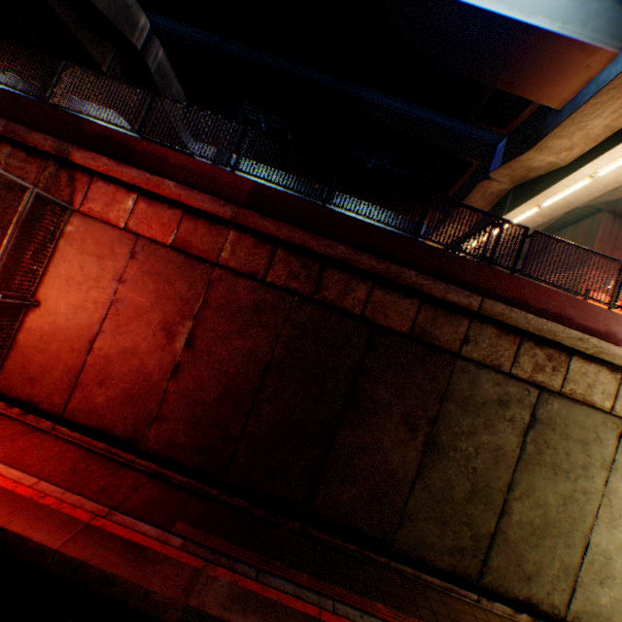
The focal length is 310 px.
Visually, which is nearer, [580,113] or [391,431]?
[391,431]

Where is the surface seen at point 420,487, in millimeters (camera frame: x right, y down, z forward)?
(2462, 3973, 7004)

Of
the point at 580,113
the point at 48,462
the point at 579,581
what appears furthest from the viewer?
the point at 580,113

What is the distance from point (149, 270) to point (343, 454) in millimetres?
6258

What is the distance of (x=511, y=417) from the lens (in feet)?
23.3

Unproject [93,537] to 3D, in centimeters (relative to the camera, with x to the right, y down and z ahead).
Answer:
(-335, 350, 479)

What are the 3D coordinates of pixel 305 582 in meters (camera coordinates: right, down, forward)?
(-0.09, 4.77, 5.46)

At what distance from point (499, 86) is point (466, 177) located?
24.8 ft

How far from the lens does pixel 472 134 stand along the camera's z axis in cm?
1609

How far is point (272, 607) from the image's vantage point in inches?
188

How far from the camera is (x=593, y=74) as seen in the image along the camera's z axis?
8.89 m

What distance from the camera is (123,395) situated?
284 inches

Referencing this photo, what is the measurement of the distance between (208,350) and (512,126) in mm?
15275

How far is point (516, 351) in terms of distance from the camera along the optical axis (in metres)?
7.16

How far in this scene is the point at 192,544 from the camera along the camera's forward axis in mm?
5355

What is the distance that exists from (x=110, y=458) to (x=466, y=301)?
869 cm

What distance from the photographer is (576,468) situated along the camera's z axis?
7012 millimetres

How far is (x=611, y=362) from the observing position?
700 cm

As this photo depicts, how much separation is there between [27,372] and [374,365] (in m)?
8.10

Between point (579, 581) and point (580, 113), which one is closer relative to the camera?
point (579, 581)

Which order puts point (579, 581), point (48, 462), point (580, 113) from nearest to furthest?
1. point (48, 462)
2. point (579, 581)
3. point (580, 113)

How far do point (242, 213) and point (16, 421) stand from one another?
22.5 feet

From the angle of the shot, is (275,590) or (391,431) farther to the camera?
(391,431)
